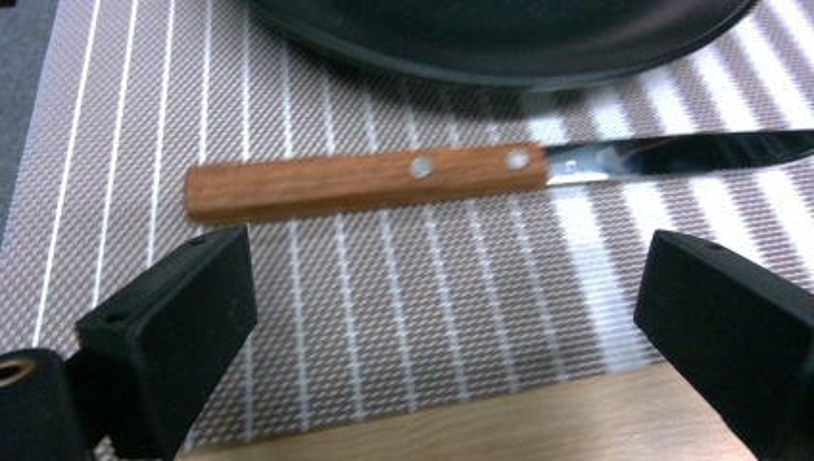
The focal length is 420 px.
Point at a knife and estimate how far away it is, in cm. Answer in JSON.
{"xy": [281, 189], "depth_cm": 10.8}
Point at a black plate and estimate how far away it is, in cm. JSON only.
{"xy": [544, 43], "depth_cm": 13.2}
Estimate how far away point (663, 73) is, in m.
0.146
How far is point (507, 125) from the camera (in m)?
0.134
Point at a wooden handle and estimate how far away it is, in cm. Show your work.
Position in the image: (235, 193)
Endpoints: (184, 196), (546, 171)
Apparent span = sqrt((546 - 184)^2 + (196 - 171)^2) = 363 px
Physical span: about 9.7 cm
Depth = focal length * physical span / apparent span = 420 * 9.7 / 363 = 11.2 cm
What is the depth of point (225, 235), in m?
0.083
